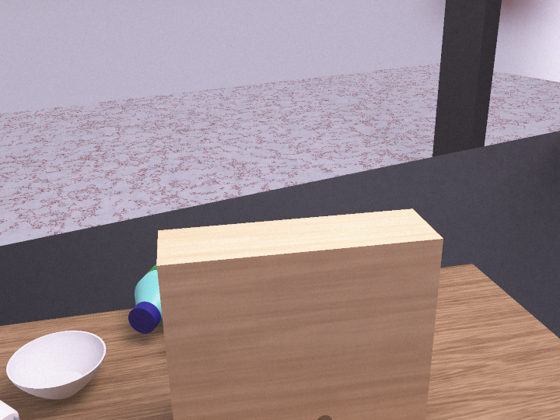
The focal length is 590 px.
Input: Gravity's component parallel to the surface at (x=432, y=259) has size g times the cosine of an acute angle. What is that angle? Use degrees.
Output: 0 degrees
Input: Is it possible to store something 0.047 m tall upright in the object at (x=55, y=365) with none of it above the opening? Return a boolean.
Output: false
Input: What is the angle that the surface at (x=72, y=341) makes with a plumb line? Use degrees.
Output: 31 degrees
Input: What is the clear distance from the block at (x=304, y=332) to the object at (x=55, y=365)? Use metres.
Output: 0.074 m
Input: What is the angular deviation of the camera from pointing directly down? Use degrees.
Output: 68 degrees
